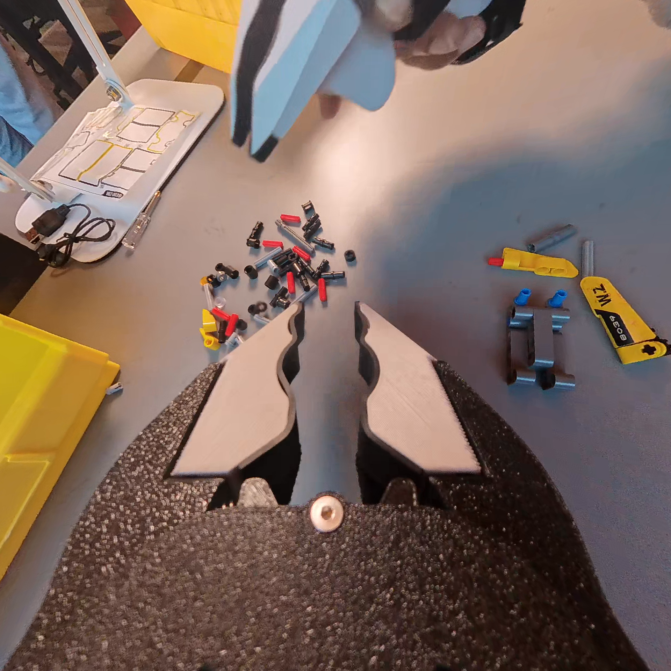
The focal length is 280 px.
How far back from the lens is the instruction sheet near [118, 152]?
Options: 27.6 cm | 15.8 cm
27.6 cm
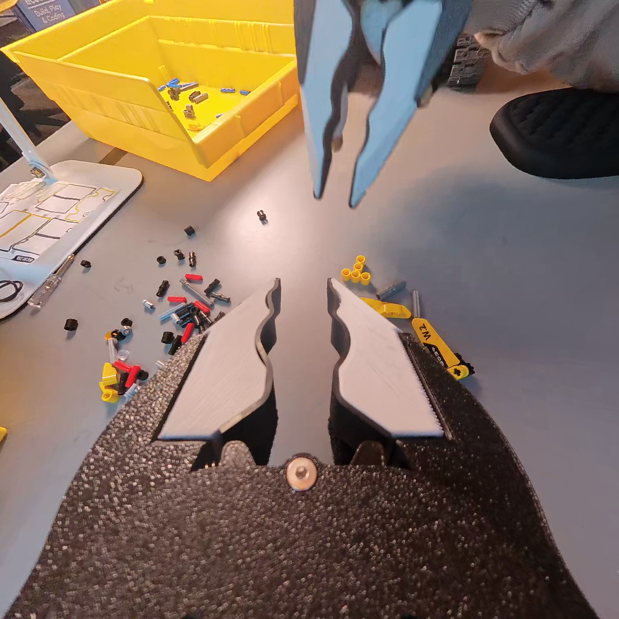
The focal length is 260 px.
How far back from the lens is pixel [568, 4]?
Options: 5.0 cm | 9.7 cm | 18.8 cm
18.8 cm
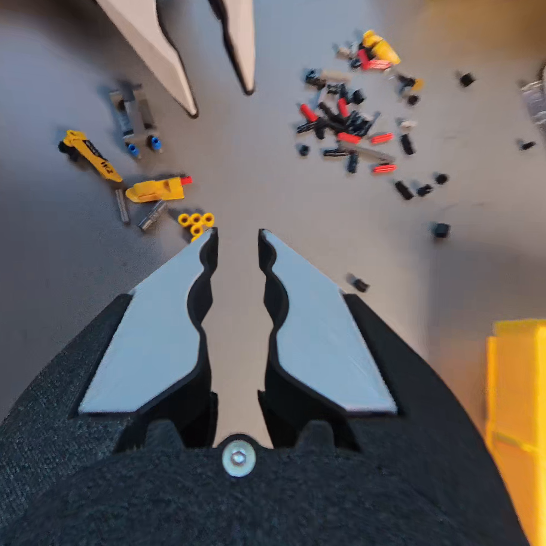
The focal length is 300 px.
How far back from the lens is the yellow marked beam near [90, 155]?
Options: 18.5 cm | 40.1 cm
18.5 cm
